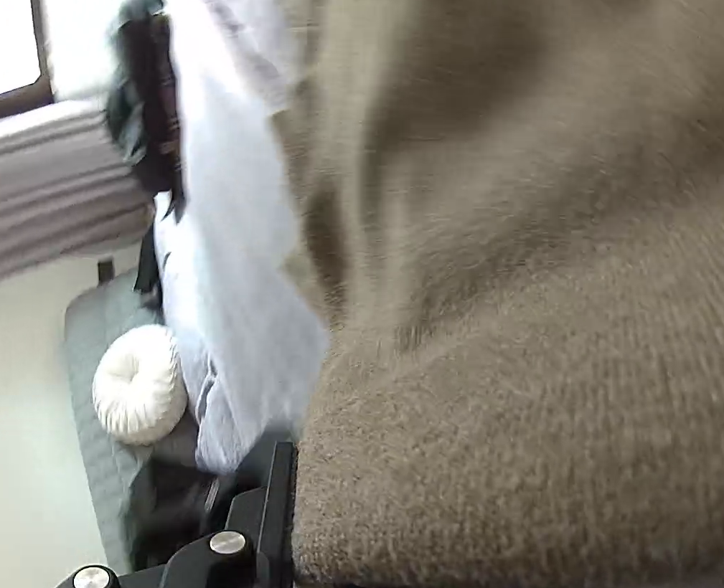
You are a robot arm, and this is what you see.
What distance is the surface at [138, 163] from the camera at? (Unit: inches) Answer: The estimated depth of the surface at [138, 163] from the camera is 25 in.
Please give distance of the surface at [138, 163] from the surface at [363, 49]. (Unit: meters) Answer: In the real scene, the surface at [138, 163] and the surface at [363, 49] are separated by 0.62 m, point to point.
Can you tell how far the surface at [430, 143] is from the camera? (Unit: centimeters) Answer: Along the camera's viewing axis, the surface at [430, 143] is 14 cm out.
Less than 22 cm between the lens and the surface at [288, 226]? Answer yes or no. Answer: no
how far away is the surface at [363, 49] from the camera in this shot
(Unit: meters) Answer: Seen from the camera, the surface at [363, 49] lies at a depth of 0.15 m.
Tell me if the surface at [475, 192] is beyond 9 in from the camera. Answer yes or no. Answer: no
